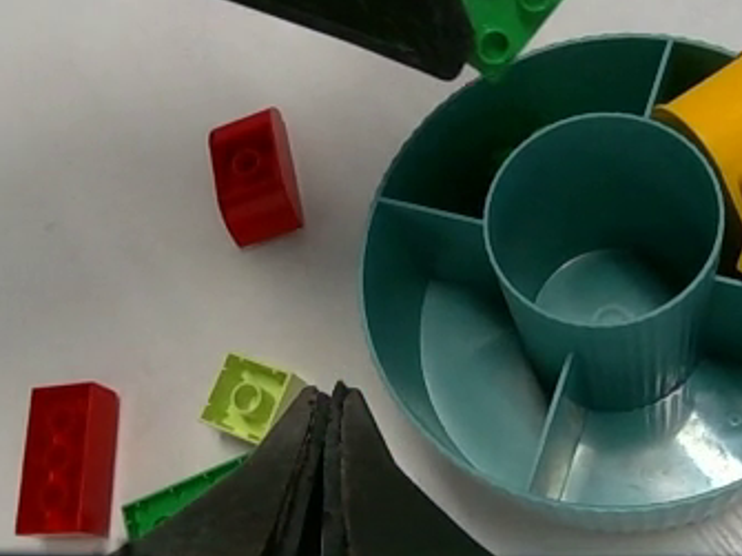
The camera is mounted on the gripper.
Is the width of the red lego at pixel [258, 187] larger than 2 centimetres?
=> yep
Picture the camera frozen in place: which way must the red lego at pixel [258, 187] move to reach the horizontal centre of the image?
=> right
